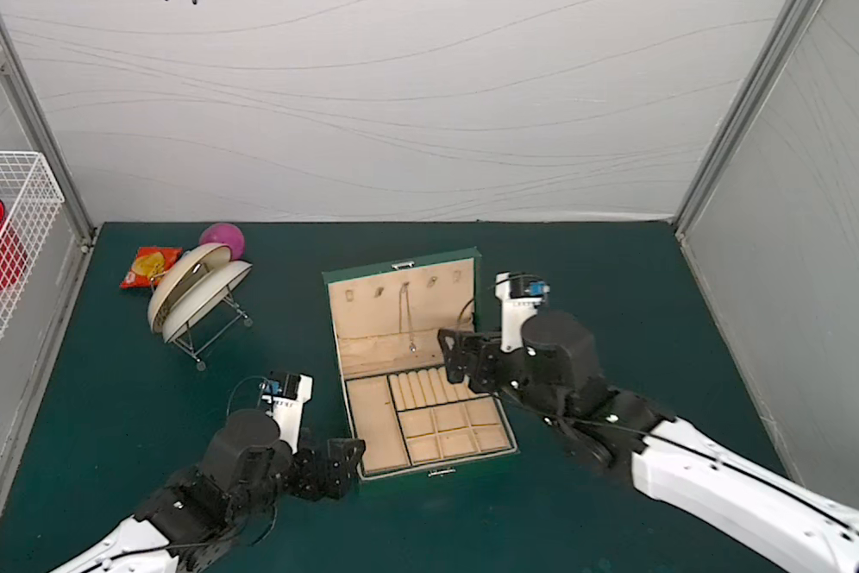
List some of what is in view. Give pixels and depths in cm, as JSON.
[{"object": "cream plate front", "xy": [226, 281], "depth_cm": 91.6}, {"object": "red snack packet", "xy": [149, 264], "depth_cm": 114.8}, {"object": "pink ball", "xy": [227, 234], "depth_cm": 114.5}, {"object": "wire plate rack", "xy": [229, 311], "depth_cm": 107.8}]
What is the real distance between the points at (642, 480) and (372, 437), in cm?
41.1
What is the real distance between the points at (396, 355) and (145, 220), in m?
0.597
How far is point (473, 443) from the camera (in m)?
0.894
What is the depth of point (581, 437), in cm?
60.4
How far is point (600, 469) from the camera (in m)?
0.587
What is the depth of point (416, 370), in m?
0.965
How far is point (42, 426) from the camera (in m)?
0.975
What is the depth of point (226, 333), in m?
1.051
